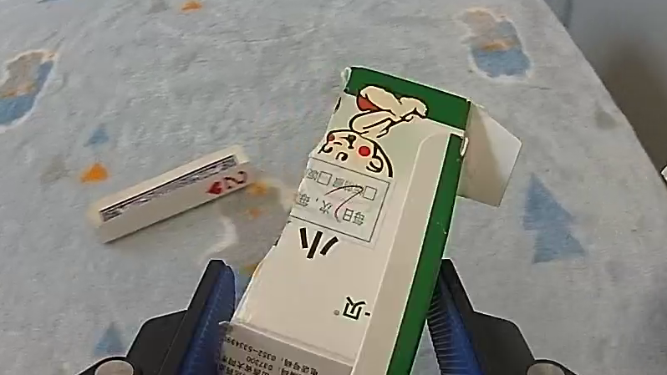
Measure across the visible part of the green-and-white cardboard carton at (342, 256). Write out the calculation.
Actual size ≈ 3.4 cm
Opposite edges: (284, 230), (431, 297)
Apparent size = sqrt((431 - 284)^2 + (297 - 230)^2) = 162 px
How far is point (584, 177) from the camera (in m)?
0.272
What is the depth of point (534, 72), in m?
0.336
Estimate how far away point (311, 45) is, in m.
0.345
